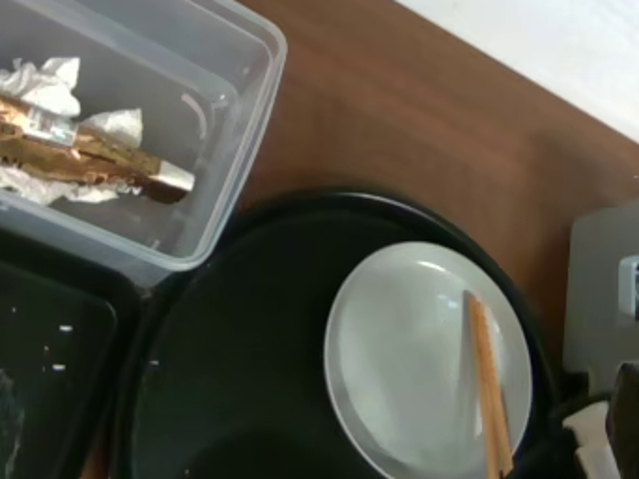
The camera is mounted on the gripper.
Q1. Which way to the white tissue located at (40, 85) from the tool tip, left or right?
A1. left

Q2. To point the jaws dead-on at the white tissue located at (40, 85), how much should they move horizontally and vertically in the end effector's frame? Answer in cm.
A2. left 17.8 centimetres; down 3.8 centimetres

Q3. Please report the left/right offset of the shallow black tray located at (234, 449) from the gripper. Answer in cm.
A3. left 5.9 centimetres

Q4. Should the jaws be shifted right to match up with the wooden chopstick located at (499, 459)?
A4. yep

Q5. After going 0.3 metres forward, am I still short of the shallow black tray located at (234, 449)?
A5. nope

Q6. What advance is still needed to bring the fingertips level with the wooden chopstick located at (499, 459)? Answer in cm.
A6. 24.7 centimetres

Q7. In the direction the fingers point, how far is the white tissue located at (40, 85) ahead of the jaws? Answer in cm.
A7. 30.0 centimetres

